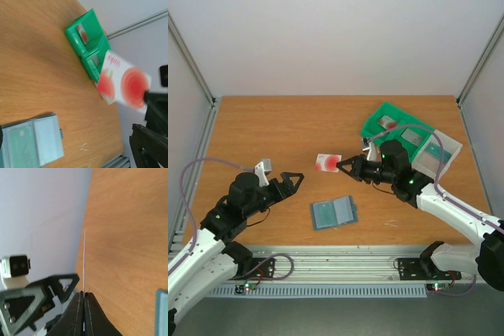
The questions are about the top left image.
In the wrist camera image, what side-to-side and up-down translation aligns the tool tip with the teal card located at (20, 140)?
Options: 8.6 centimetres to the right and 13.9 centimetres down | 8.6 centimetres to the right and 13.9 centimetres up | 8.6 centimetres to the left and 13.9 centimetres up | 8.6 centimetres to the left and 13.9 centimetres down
8.6 centimetres to the left and 13.9 centimetres down
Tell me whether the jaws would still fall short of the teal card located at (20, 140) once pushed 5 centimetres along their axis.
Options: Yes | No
Yes
